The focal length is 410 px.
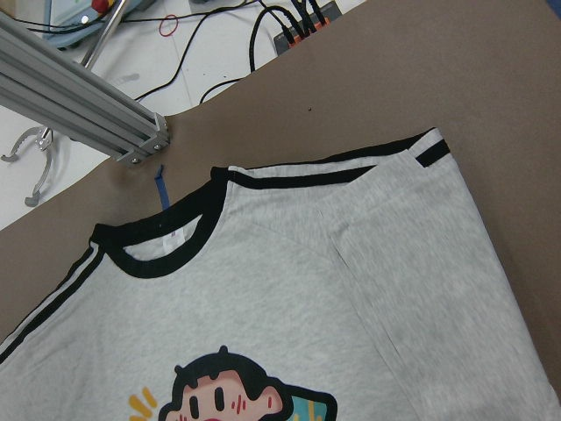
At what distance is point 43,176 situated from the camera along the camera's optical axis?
2.314 feet

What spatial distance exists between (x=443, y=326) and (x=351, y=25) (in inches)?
11.52

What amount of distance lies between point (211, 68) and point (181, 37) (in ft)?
0.34

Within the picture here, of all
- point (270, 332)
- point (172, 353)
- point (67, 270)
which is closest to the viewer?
point (270, 332)

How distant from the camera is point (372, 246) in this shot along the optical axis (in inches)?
13.16

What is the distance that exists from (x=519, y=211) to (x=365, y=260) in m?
0.12

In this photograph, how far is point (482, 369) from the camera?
0.28 meters

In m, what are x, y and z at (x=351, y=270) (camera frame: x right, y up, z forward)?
(0.058, -0.051, 0.336)

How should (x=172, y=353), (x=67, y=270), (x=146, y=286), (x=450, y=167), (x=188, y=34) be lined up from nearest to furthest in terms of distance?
(x=450, y=167) < (x=172, y=353) < (x=146, y=286) < (x=67, y=270) < (x=188, y=34)

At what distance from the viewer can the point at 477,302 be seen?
288 mm

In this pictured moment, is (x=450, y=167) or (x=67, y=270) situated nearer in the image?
(x=450, y=167)

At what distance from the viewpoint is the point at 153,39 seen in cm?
69.6

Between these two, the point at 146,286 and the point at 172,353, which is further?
the point at 146,286

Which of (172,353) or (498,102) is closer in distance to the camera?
(498,102)

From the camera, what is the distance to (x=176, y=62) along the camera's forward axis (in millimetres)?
657

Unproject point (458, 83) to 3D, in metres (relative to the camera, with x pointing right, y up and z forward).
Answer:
(0.150, 0.106, 0.343)

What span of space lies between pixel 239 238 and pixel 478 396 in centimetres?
23.2

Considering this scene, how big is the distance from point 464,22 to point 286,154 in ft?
0.64

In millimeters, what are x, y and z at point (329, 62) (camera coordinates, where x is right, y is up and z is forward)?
(47, 146, 403)

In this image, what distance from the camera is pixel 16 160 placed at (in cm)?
77.7

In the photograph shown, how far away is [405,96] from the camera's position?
360 mm

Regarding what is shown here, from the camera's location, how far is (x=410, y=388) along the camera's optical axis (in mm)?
296

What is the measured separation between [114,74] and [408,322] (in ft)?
2.14
